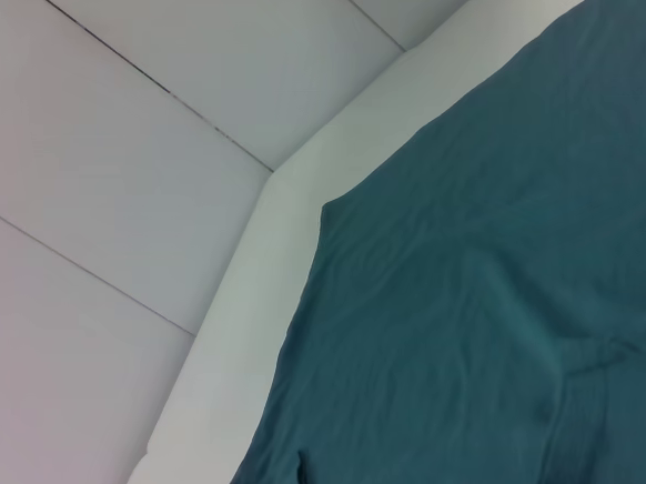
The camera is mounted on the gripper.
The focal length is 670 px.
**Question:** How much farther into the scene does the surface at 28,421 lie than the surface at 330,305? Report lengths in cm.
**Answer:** ~20.5 cm

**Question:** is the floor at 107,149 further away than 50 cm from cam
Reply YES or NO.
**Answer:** YES

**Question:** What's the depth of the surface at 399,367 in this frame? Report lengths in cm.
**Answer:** ~52.6 cm

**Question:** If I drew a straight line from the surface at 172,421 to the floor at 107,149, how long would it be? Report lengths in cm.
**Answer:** ~47.2 cm

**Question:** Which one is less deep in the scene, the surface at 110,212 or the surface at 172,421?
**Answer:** The surface at 172,421

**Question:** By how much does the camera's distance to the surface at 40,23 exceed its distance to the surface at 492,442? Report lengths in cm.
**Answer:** ~73.9 cm

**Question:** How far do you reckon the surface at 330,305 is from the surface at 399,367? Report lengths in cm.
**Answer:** ~19.2 cm

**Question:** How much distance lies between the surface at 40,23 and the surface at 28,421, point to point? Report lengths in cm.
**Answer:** ~64.0 cm

